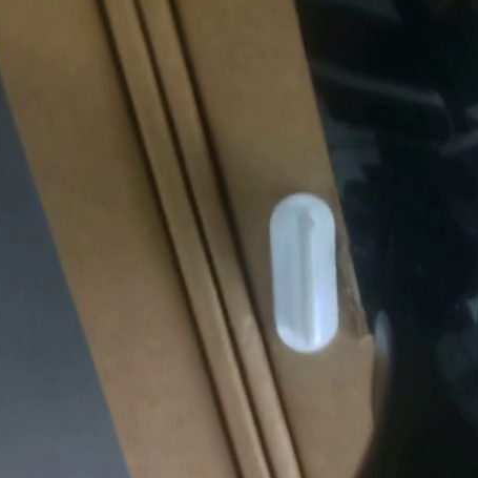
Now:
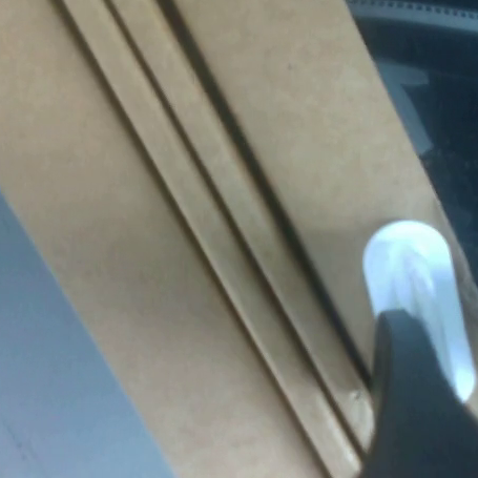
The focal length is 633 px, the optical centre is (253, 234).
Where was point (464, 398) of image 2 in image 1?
[326, 338]
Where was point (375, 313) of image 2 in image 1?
[272, 264]
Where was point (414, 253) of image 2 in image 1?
[312, 223]
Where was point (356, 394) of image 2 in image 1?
[248, 322]
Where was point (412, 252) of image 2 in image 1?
[310, 222]
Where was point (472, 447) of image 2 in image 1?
on the gripper
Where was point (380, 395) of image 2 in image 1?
on the gripper
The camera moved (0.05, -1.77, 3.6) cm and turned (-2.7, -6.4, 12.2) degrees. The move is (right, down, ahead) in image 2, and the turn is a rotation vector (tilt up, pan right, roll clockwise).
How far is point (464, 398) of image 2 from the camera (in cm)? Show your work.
Same point in image 1: (326, 338)
Lens distortion: small
Corrected for the turn = (326, 338) rotated by (2.7, 6.4, -12.2) degrees = (415, 284)
Shift in y = 284 − 398 = -114 px
Pixels from centre = 284 − 234 = 50 px
Depth = (focal length × move down − pixels from centre × move ahead) / shift = (633 × (-1.77) − 50 × 3.6) / (-114) = (-1120.41 − 180) / (-114) = -1300.41 / (-114) = 11.4 cm
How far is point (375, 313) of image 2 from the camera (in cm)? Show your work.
Same point in image 1: (272, 264)
Lens distortion: small
Corrected for the turn = (272, 264) rotated by (2.7, 6.4, -12.2) degrees = (346, 222)
Shift in y = 222 − 313 = -91 px
Pixels from centre = 222 − 234 = -12 px
Depth = (focal length × move down − pixels from centre × move ahead) / shift = (633 × (-1.77) − (-12) × 3.6) / (-91) = (-1120.41 − (-43.2)) / (-91) = -1077.21 / (-91) = 11.8 cm
